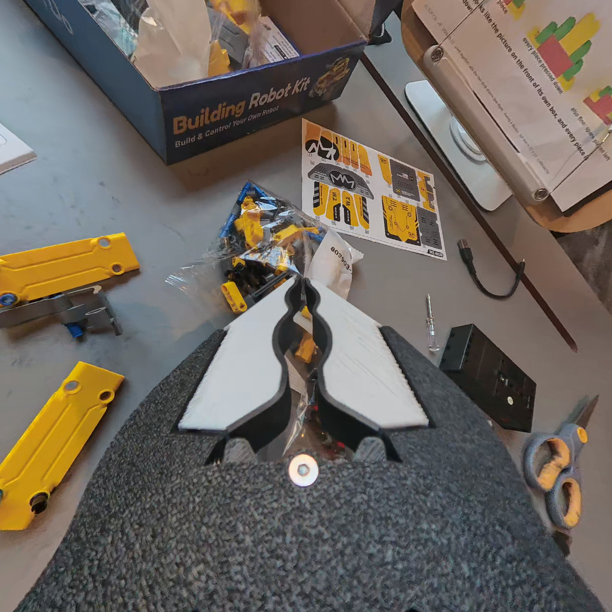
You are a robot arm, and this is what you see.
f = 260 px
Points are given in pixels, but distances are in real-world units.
1. What is the distance between the point at (186, 202) and the point at (172, 21), measured point to point? No need to be exact. Write numbers in words.
four inches
2. How far is the point at (440, 198) from the point at (216, 349)? No need to be exact. Write numbers in words.
fourteen inches
3. Estimate the camera's range to the point at (472, 351). No need to be exact. Write numbers in words.
ten inches
4. Depth to the point at (245, 395), please. No need to be exact. Write numbers in words.
three inches
5. Which one is closer to the lens, the point at (508, 101) or the point at (172, 21), in this image?
the point at (172, 21)
